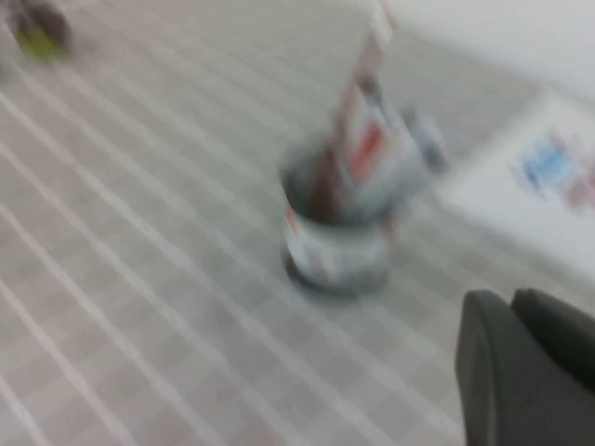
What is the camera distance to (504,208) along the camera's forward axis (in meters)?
0.459

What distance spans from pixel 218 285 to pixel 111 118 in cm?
22.4

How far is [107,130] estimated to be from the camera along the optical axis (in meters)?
0.508

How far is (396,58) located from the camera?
615 millimetres

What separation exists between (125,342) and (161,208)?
12.1 cm

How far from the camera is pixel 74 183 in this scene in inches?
18.08

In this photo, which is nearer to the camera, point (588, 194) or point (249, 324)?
point (249, 324)

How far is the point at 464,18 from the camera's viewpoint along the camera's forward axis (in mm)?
616

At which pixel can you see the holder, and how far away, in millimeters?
[335, 251], 363 millimeters

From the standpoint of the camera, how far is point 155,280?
15.40 inches

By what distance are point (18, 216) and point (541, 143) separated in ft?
1.490

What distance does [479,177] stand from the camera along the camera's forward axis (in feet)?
1.578

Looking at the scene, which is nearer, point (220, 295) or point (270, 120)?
point (220, 295)

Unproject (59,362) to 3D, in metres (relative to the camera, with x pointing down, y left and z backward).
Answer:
(0.082, 0.141, -0.347)

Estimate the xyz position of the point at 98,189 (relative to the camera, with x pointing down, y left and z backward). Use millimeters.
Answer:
(-32, 155, -455)

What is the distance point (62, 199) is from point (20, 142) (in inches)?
3.56

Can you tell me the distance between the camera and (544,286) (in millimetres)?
401

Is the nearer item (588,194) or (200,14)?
(588,194)
